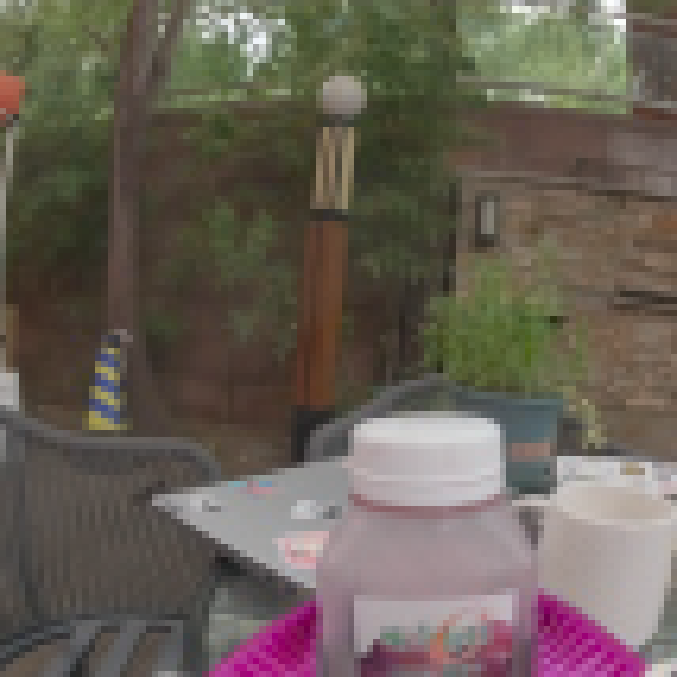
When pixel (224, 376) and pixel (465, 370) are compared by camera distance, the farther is pixel (224, 376).
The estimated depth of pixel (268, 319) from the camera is 11 ft.
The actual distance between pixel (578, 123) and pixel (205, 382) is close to 9 ft.
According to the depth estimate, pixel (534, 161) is 11 ft from the camera.
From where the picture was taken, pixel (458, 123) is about 10 ft away.
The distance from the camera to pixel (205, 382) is 11 ft.
